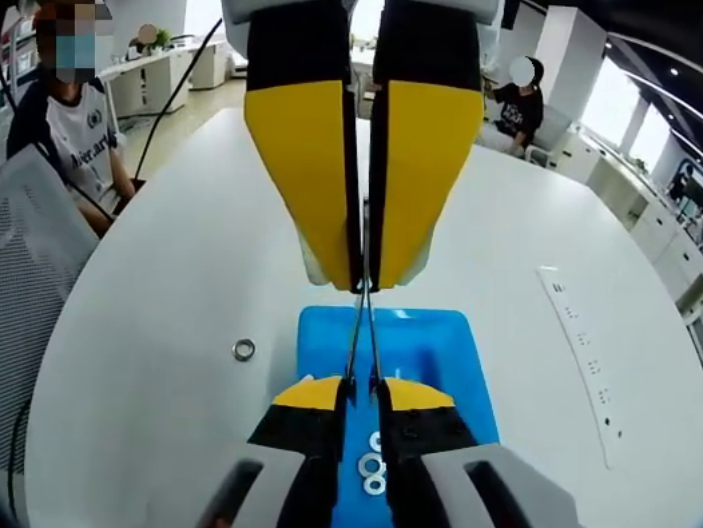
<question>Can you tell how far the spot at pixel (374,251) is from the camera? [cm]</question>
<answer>6.4 centimetres.</answer>
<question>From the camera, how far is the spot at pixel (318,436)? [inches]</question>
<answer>2.7 inches.</answer>
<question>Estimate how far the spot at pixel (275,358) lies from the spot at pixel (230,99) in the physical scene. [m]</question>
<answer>3.574 metres.</answer>
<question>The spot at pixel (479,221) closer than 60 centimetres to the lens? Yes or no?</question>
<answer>Yes.</answer>
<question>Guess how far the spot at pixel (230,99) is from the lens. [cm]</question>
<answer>277.3 centimetres.</answer>
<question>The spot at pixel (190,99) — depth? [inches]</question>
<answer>107.9 inches.</answer>
